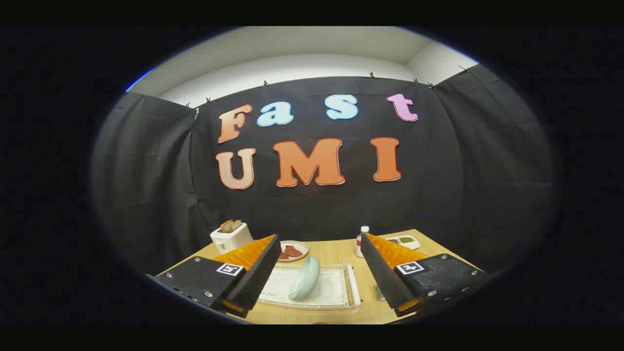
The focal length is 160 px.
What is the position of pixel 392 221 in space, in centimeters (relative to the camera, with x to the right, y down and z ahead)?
(42.2, 25.2, 79.1)

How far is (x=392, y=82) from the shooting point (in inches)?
29.25

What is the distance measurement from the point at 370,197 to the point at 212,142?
1.036m

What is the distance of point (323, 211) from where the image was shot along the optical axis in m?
0.817

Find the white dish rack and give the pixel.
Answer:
[341,287]

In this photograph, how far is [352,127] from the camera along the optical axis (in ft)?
2.562

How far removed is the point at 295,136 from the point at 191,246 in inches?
43.57

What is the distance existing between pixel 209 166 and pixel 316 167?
2.282ft

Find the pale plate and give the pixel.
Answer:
(305, 278)

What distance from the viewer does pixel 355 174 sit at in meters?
0.794

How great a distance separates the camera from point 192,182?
2.834ft

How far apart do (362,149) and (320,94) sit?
44.0 centimetres

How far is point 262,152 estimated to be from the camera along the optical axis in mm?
829

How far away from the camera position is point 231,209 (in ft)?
2.856

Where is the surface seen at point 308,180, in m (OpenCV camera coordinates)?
(-0.039, -0.010, 0.814)

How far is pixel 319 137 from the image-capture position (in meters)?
0.798
